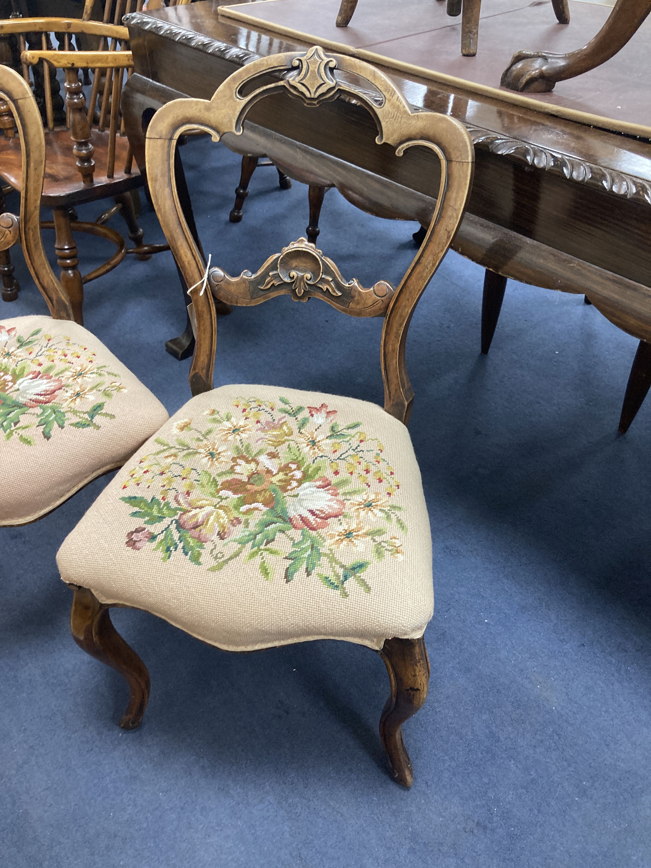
Input: Please work out how wide the seat cushion at column 266, row 523 is.
1. 45 centimeters
2. 68 centimeters
Output: 1. 45 centimeters
Input: Can you tell how far the seat cushion at column 266, row 523 is from the camera?
1. 212 centimeters
2. 114 centimeters
Output: 2. 114 centimeters
